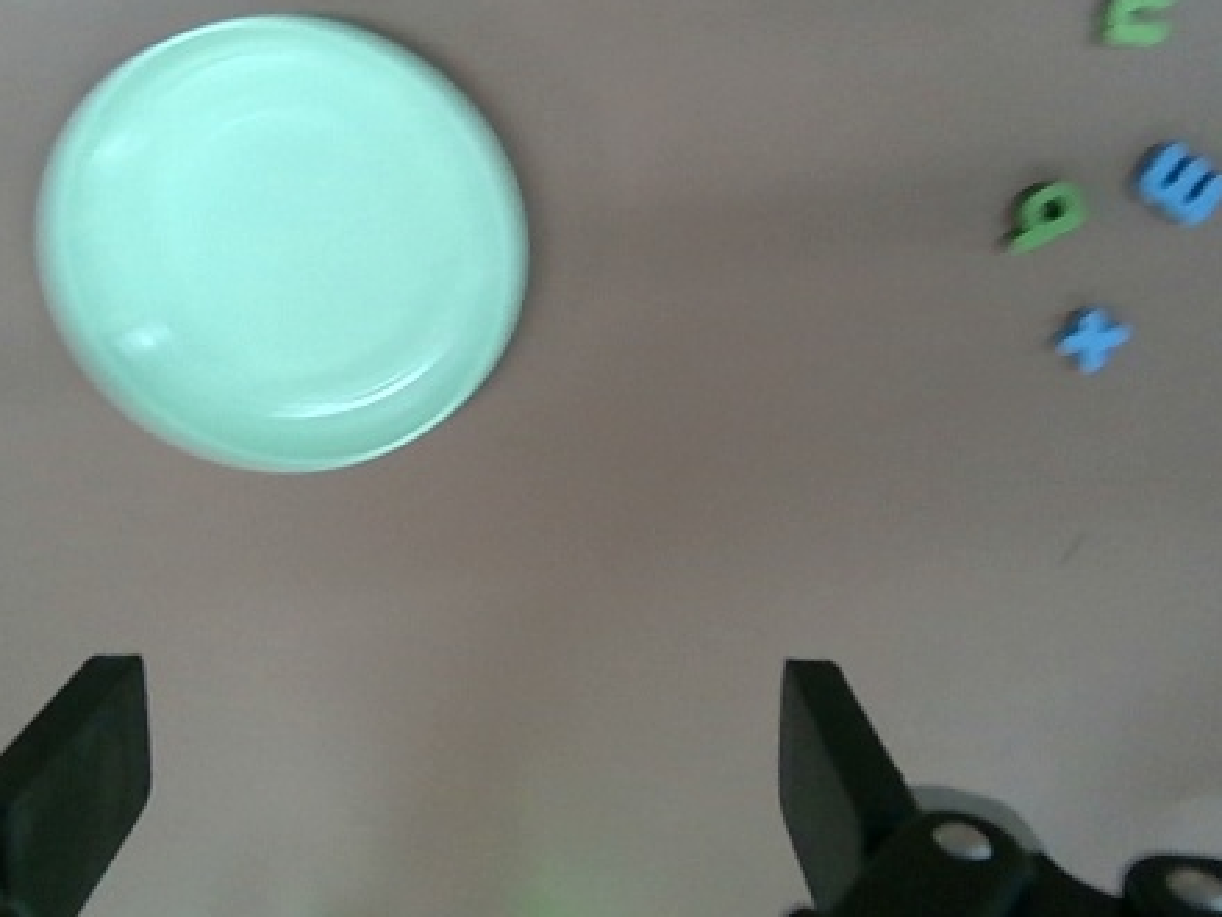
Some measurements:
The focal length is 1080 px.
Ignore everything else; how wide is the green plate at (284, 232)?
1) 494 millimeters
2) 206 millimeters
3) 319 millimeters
2)
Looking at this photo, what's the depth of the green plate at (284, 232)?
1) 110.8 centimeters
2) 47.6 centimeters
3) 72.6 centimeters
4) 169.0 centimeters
2)
